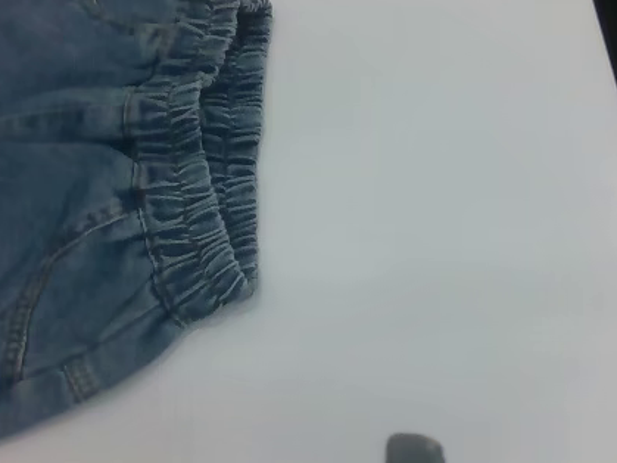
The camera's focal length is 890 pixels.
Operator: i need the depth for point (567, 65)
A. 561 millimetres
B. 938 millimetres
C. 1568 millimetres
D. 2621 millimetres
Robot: A
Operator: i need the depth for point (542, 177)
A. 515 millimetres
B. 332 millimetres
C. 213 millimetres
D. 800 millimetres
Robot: A
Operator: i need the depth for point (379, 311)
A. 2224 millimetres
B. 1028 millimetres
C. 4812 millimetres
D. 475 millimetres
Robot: D
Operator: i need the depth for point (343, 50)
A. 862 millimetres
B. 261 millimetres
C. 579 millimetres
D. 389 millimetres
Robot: C
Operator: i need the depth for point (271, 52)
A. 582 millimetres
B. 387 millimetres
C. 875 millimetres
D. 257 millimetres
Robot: A
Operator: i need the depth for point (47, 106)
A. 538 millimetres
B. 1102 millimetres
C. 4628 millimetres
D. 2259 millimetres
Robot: A
